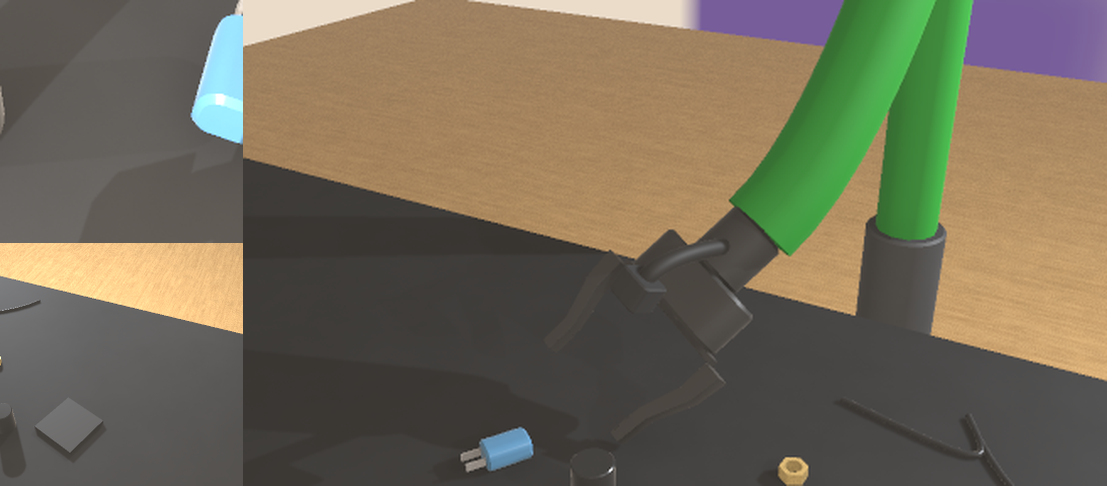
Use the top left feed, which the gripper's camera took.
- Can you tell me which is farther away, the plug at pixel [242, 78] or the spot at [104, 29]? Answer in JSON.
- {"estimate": "spot at [104, 29]"}
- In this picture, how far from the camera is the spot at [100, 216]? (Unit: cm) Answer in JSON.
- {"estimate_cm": 13.0}
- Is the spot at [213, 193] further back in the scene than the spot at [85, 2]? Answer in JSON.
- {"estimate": false}
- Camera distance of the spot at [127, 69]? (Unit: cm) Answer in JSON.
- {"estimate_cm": 15.5}
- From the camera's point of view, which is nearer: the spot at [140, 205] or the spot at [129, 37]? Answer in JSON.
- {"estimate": "spot at [140, 205]"}
